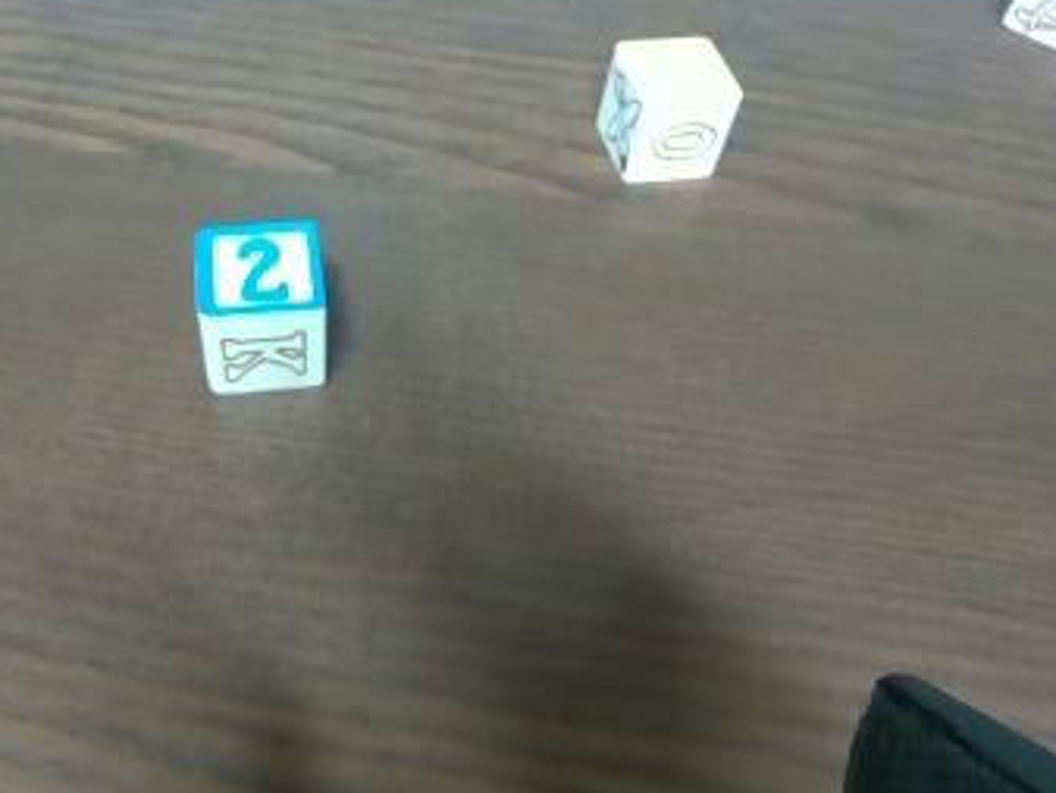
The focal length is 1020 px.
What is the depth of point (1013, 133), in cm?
33.2
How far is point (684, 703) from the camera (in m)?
0.21
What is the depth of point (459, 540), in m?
0.23
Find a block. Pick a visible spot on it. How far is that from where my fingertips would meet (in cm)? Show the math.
Where the fingertips would meet: pixel (368, 729), depth: about 9.5 cm
Block: pixel (672, 98), depth: about 29.0 cm
Forward = object depth - fingertip depth = 29.0 - 9.5 = 19.5 cm
Right of the fingertips: about 8.5 cm
Down from the fingertips: about -11.1 cm
Distance = sqrt(forward^2 + right^2 + down^2) = sqrt(19.5^2 + 8.5^2 + (-11.1)^2) = 24.0 cm
